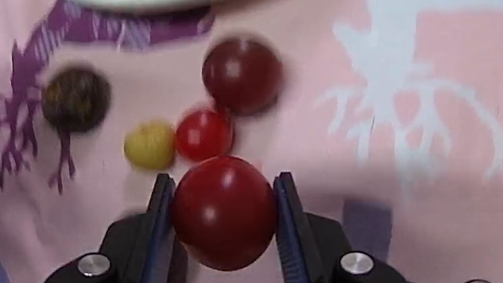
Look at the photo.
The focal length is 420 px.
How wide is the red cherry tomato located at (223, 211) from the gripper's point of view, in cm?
3.1 cm
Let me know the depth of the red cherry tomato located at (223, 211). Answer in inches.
4.1 in
